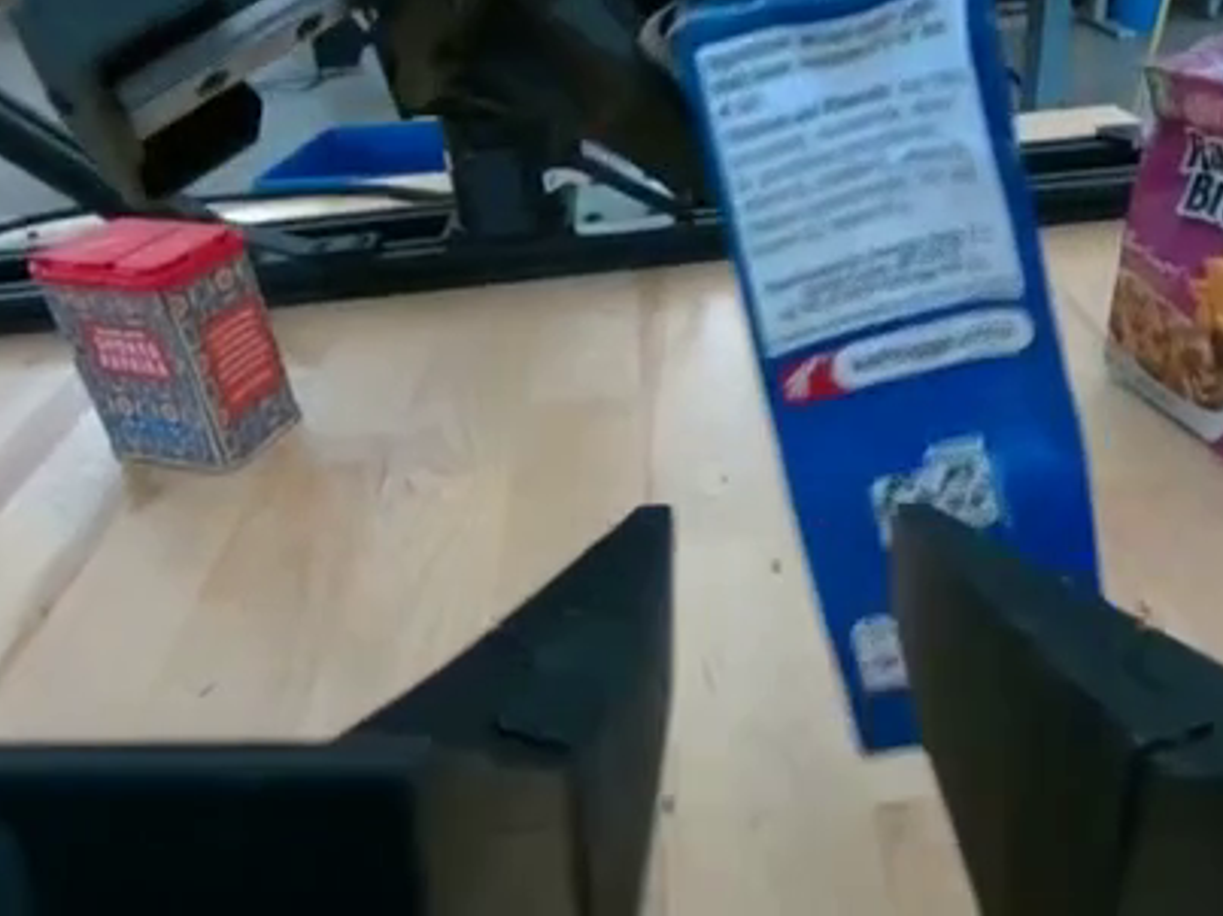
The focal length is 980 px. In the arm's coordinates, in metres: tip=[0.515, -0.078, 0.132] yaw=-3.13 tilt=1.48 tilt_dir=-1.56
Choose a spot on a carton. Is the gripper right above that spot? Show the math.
Carton: pixel (893, 280)
Where the gripper would land: below the image
Error right in the image ≈ 0.018 m
Error up in the image ≈ 0.029 m
Image right, in the arm's axes = (cos(yaw), sin(yaw)) = (cos(-3.13), sin(-3.13)) = (-1.000, -0.012)
Image up, in the arm's axes = (-sin(yaw), cos(yaw)) = (0.012, -1.000)
Move = error right × image right + error up × image up = 0.018 × (-1.000, -0.012) + 0.029 × (0.012, -1.000) = (-0.018, -0.029) m
Target = tip + move = (0.515, -0.078) + (-0.018, -0.029) = (0.497, -0.107) m
Length of the move = √((-0.018)² + (-0.029)²) = 0.034 m
Lined up (within 0.02 m)? 0.034 ≥ 0.02, so no
